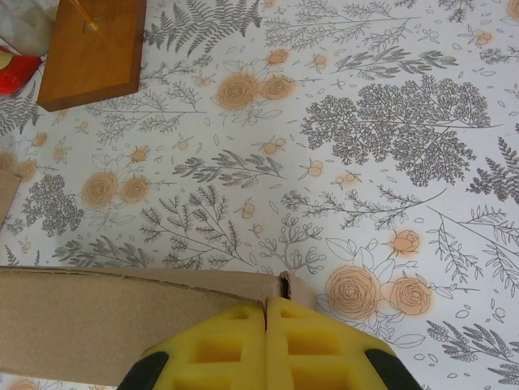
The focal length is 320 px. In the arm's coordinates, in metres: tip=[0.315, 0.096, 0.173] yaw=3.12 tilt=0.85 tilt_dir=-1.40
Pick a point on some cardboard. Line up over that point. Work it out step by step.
Cardboard: pixel (76, 324)
Going straight down, the gripper lands at: (310, 320)
Error right in the picture ≈ -0.078 m
Error up in the picture ≈ -0.002 m
Picture right, in the arm's axes = (cos(yaw), sin(yaw)) = (cos(3.12), sin(3.12)) = (-1.000, 0.022)
Picture up, in the arm's axes = (-sin(yaw), cos(yaw)) = (-0.022, -1.000)
Move = error right × picture right + error up × picture up = -0.078 × (-1.000, 0.022) + (-0.002) × (-0.022, -1.000) = (0.078, 0.000) m
Target = tip + move = (0.315, 0.096) + (0.078, 0.000) = (0.393, 0.096) m
Distance to move = √(0.078² + 0.000²) = 0.078 m
Lined up to begin with (within 0.02 m)? 0.078 ≥ 0.02, so no
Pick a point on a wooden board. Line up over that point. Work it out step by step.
Wooden board: pixel (92, 65)
Going straight down, the gripper lands at: (310, 320)
Error right in the picture ≈ -0.226 m
Error up in the picture ≈ 0.276 m
Picture right, in the arm's axes = (cos(yaw), sin(yaw)) = (cos(3.12), sin(3.12)) = (-1.000, 0.022)
Picture up, in the arm's axes = (-sin(yaw), cos(yaw)) = (-0.022, -1.000)
Move = error right × picture right + error up × picture up = -0.226 × (-1.000, 0.022) + 0.276 × (-0.022, -1.000) = (0.220, -0.281) m
Target = tip + move = (0.315, 0.096) + (0.220, -0.281) = (0.535, -0.185) m
Distance to move = √(0.220² + (-0.281)²) = 0.357 m
Lined up to begin with (within 0.02 m)? 0.357 ≥ 0.02, so no
